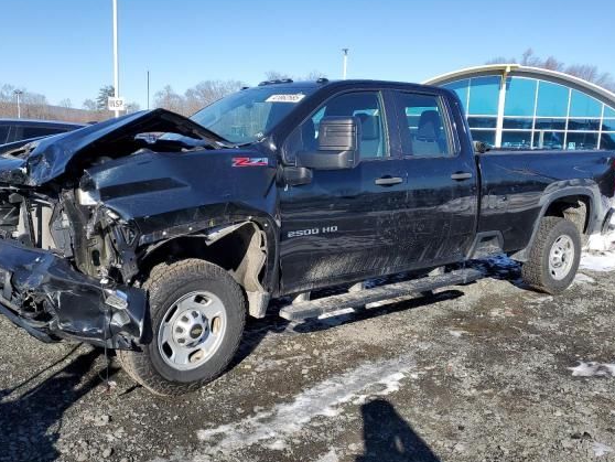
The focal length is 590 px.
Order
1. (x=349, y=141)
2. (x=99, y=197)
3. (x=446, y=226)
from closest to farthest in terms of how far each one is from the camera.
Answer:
1. (x=99, y=197)
2. (x=349, y=141)
3. (x=446, y=226)

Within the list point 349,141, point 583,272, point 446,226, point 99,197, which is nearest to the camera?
point 99,197

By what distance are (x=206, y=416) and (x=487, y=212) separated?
10.7 ft

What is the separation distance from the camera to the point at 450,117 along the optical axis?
5368 mm

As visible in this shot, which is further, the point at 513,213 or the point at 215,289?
the point at 513,213

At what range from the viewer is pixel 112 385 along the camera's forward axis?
393 centimetres

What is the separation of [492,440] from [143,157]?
8.60ft

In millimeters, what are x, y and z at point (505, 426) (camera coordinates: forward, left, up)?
(3612, -1202, -1186)

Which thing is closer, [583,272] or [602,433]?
[602,433]

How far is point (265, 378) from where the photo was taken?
414cm

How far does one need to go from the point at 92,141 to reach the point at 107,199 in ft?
1.16

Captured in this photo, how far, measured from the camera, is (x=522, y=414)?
3.78 metres

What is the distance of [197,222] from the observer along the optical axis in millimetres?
3617

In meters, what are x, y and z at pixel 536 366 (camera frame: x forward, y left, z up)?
(4.57, -1.76, -1.04)

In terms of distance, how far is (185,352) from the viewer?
3.81 meters

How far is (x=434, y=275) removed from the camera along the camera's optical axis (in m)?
5.58

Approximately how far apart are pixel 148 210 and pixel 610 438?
9.90 feet

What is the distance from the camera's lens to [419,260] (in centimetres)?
515

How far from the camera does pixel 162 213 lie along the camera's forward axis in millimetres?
3443

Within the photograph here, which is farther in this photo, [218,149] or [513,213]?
[513,213]

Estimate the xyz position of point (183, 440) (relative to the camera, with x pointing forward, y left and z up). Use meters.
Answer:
(3.30, 0.70, -1.18)

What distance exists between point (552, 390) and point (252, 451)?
7.23 feet

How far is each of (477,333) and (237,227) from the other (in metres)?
2.57
